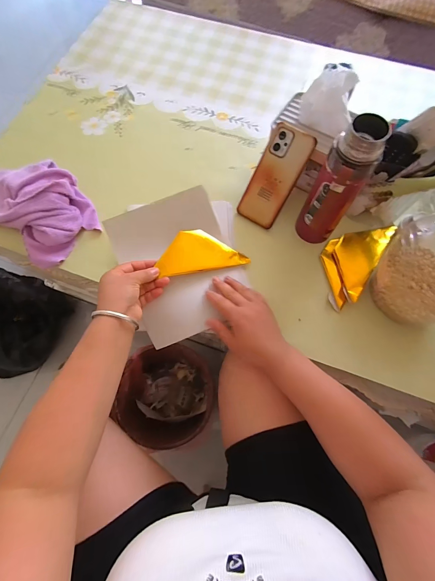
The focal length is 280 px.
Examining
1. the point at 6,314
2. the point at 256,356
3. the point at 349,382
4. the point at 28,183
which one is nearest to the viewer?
the point at 256,356

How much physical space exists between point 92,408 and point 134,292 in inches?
6.13

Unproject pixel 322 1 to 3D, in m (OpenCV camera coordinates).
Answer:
(0.348, -0.956, 0.939)

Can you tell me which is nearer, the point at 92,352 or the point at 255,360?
the point at 92,352

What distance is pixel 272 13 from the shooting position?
3.309ft

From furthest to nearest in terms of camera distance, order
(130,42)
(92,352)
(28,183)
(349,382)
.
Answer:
(130,42), (28,183), (349,382), (92,352)

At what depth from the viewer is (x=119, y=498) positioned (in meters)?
0.416

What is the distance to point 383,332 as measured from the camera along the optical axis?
0.481m

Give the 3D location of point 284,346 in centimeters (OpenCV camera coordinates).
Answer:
(9.6, 8.0, 40.8)

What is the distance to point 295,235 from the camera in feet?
1.743

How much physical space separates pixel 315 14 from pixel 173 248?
1.078 metres

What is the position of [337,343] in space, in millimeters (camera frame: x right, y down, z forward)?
(197, 88, 466)

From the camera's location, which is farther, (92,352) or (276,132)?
(276,132)

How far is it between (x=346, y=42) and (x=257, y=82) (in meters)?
0.603

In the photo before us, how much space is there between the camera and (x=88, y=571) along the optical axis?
1.235 feet

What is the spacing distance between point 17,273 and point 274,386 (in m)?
0.913

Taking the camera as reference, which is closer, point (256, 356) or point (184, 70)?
point (256, 356)

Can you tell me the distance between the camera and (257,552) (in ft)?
0.871

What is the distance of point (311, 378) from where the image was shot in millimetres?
384

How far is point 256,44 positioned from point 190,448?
108.3cm

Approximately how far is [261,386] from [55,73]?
2.754ft

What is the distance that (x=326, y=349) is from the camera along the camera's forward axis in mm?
460

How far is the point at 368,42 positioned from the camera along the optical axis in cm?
97.1
